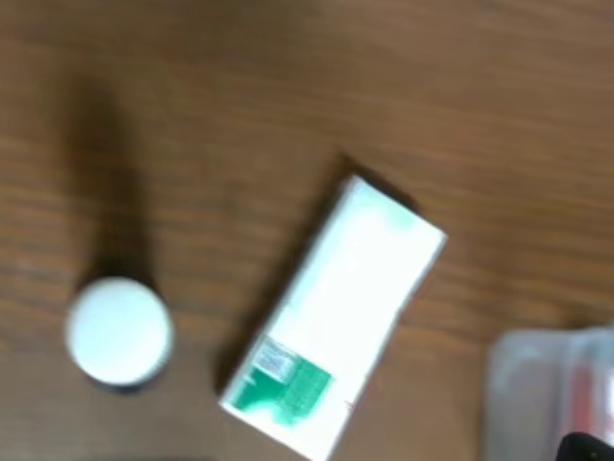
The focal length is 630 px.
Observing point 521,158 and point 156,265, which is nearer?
point 156,265

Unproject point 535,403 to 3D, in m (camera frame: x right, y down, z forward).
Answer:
(0.099, 0.076, 0.285)

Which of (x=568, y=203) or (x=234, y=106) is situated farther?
(x=568, y=203)

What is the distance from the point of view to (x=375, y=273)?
286 millimetres

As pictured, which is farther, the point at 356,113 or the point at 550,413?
the point at 356,113

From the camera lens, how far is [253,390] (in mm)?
267

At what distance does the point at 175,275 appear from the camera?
290 mm

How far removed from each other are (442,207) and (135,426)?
7.31 inches

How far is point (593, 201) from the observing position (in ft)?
1.176

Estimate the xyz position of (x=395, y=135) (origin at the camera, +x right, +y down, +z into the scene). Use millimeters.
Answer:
(44, -48, 330)

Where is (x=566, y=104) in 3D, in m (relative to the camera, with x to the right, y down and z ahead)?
(0.139, -0.068, 0.361)

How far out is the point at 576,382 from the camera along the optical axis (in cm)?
25.8

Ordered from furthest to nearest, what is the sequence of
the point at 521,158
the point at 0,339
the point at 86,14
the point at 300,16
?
the point at 521,158
the point at 300,16
the point at 86,14
the point at 0,339

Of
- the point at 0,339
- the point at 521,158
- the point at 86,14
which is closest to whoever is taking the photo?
the point at 0,339

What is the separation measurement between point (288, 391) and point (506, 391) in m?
0.109

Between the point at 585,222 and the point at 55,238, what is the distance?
0.274 m

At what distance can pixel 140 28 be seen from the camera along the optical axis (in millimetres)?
299

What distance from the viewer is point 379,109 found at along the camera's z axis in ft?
1.079

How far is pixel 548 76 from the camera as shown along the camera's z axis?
36.0 cm

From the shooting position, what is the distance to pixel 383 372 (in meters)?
0.313

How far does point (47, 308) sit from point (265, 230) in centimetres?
10.7

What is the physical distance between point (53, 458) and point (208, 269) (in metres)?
0.109

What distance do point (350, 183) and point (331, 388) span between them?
0.092 m
